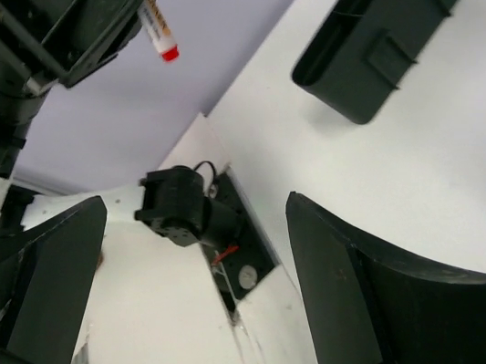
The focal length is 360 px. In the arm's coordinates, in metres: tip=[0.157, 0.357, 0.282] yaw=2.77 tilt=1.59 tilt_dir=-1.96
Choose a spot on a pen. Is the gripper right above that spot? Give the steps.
Pen: pixel (152, 20)
Going straight down, the gripper lands at: (456, 323)
Error right in the image ≈ 0.008 m (measured parallel to the ground, though from here the point appears left of the landing spot)
Error up in the image ≈ 0.093 m
Image right, in the arm's axes = (cos(yaw), sin(yaw)) = (cos(2.77), sin(2.77)) = (-0.932, 0.363)
Image up, in the arm's axes = (-sin(yaw), cos(yaw)) = (-0.363, -0.932)
Move = error right × image right + error up × image up = 0.008 × (-0.932, 0.363) + 0.093 × (-0.363, -0.932) = (-0.041, -0.084) m
Goal = tip + move = (0.157, 0.357) + (-0.041, -0.084) = (0.116, 0.273) m
Length of the move = √((-0.041)² + (-0.084)²) = 0.093 m
Lined up (within 0.02 m)? 0.093 ≥ 0.02, so no
